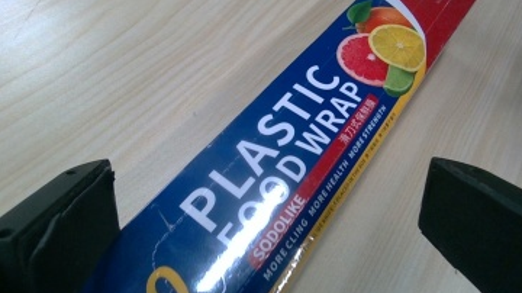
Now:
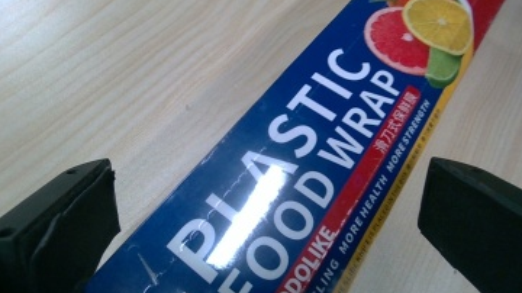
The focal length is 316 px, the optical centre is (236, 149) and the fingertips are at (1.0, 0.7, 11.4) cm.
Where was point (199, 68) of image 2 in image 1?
[205, 82]
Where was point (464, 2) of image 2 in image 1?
[419, 30]
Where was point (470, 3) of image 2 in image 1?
[424, 31]
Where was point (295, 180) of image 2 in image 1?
[277, 162]
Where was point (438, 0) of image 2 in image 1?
[398, 28]
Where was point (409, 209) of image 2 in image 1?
[380, 197]
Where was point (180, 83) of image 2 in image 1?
[189, 94]
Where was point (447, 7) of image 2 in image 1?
[405, 34]
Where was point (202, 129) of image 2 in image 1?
[206, 132]
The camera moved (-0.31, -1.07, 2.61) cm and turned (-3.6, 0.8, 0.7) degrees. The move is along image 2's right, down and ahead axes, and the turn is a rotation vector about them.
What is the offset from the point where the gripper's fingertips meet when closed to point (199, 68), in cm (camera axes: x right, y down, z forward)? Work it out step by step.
Match in image 1: (205, 82)
Lens distortion: small
Without the rotation = (205, 82) rotated by (3.6, -0.8, -0.7) degrees = (199, 61)
Shift in y = 61 - 68 = -7 px, too small to triangulate
Depth by eye ≈ 15.8 cm
Right of the camera = (x - centre x) · depth / focal length = (199 - 236) · 15.8 / 316 = -1.9 cm
Down from the camera = (y - centre y) · depth / focal length = (68 - 149) · 15.8 / 316 = -4.0 cm
Offset = (right, down, depth) - fingertips = (-1.9, -4.0, 15.8) - (1.0, 0.7, 11.4) = (-2.9, -4.7, 4.4) cm
Would the fingertips close on that exact spot? no
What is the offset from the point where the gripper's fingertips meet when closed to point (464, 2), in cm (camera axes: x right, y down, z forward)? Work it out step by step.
Match in image 1: (419, 30)
Lens distortion: small
Without the rotation = (419, 30) rotated by (3.6, -0.8, -0.7) degrees = (416, 6)
Shift in x = 416 - 464 = -48 px
Pixels from centre = 416 - 236 = 180 px
Depth = (focal length · move right - pixels from centre · move ahead) / shift = (316 · (-0.31) - 180 · 2.61) / (-48) = (-97.96 - 469.8) / (-48) = -567.76 / (-48) = 11.8 cm
Right of the camera = (x - centre x) · depth / focal length = (464 - 236) · 11.8 / 316 = 8.5 cm
Down from the camera = (y - centre y) · depth / focal length = (2 - 149) · 11.8 / 316 = -5.5 cm
Offset = (right, down, depth) - fingertips = (8.5, -5.5, 11.8) - (1.0, 0.7, 11.4) = (7.5, -6.2, 0.4) cm
Would the fingertips close on that exact spot? no
